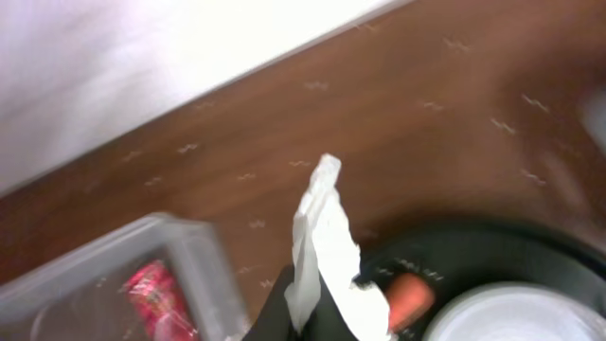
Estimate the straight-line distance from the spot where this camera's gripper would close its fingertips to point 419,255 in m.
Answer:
0.264

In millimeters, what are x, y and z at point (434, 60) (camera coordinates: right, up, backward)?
(150, 127, -351)

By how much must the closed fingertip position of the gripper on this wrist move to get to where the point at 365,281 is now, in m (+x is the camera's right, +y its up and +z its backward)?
(0.067, -0.084, -0.231)

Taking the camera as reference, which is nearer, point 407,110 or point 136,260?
point 407,110

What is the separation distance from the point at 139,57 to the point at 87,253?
20.1 cm

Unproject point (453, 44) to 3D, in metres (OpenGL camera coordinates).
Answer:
(0.171, 0.145, -0.350)

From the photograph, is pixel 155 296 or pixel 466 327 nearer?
pixel 466 327

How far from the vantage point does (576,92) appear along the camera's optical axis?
31.9 centimetres

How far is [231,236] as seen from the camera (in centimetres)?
37.0

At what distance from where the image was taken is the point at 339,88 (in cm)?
36.9

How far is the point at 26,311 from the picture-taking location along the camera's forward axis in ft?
1.316

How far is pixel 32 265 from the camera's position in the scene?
16.52 inches

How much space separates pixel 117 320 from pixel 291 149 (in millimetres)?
306

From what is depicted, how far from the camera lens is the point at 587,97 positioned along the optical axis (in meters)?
0.315

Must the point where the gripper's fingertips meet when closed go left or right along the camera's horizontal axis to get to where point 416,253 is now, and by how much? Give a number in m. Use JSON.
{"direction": "right", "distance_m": 0.119}

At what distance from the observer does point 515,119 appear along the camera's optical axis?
0.327m

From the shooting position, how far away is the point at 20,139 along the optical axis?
0.348 metres

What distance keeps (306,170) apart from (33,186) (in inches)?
15.65

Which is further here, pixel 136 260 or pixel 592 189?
pixel 136 260

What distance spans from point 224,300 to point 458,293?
9.87 inches

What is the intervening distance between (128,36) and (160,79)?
2.86 inches

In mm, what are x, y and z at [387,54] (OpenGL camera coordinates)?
(99, 138, -363)

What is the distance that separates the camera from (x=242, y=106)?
0.390 meters

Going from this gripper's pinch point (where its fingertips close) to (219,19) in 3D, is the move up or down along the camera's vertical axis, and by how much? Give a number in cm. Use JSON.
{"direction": "up", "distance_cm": 18.2}

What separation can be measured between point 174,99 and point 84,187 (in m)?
0.178
